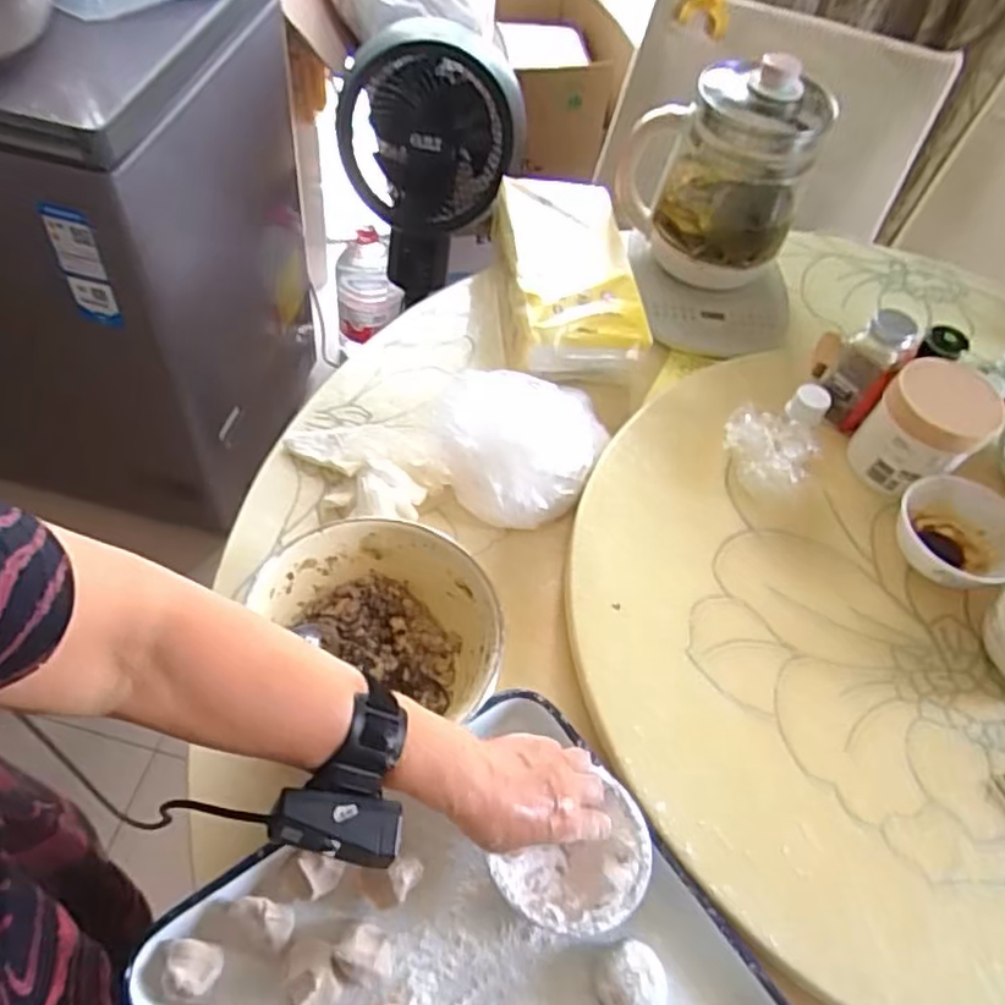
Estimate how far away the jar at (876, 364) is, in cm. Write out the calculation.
Endpoints: (910, 315), (827, 419)
Actual size ≈ 13.6 cm
Apparent size = √((910 - 827)² + (419 - 315)²) = 133 px
Focal length ≈ 750 px
Distance = focal length × actual size / apparent size = 750 × 13.6 / 133 = 76.7 cm
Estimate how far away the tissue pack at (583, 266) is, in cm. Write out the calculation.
Endpoints: (573, 181), (573, 377)
Actual size ≈ 23.1 cm
Apparent size = 377 - 181 = 196 px
Distance = focal length × actual size / apparent size = 750 × 23.1 / 196 = 88.4 cm
